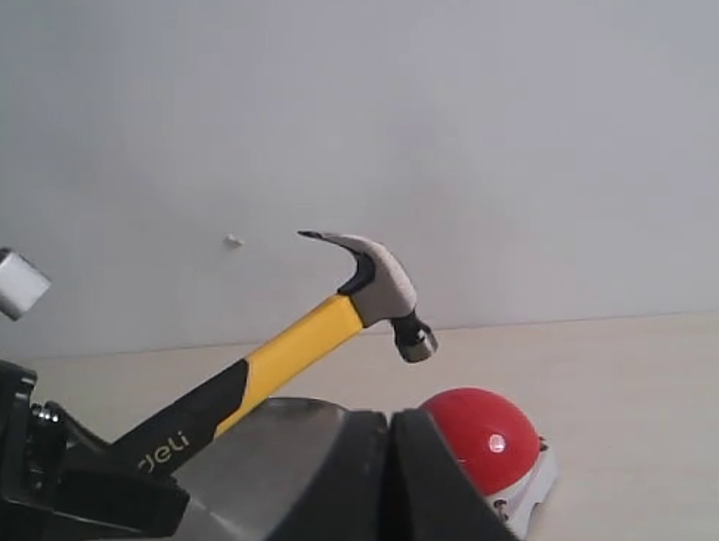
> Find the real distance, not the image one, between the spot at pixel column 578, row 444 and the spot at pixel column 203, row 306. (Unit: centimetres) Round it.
47 cm.
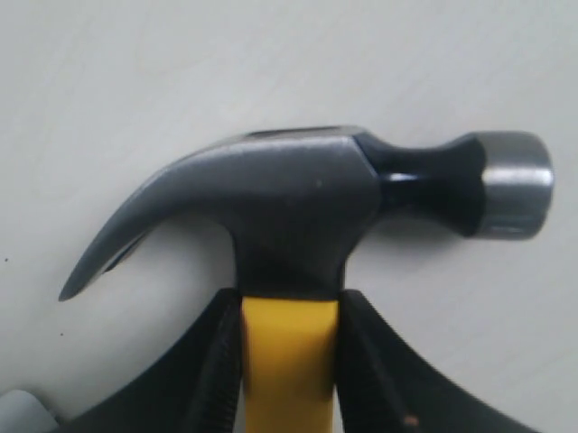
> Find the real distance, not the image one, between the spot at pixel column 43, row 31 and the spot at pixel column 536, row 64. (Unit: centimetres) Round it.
12 cm.
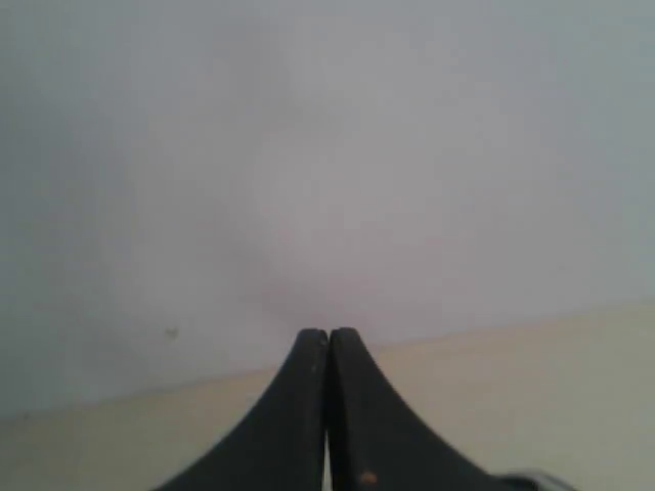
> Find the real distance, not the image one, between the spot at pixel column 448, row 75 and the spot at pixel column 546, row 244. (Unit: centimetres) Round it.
26 cm.
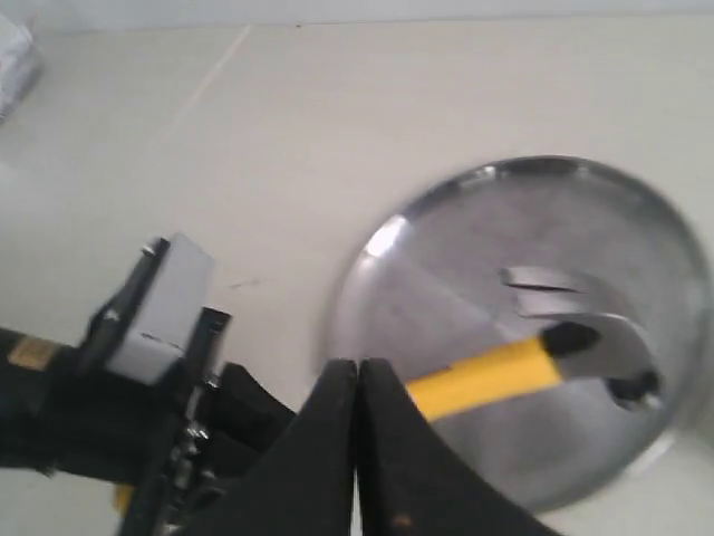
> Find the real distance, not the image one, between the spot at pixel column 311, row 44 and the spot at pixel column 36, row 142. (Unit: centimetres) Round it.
77 cm.
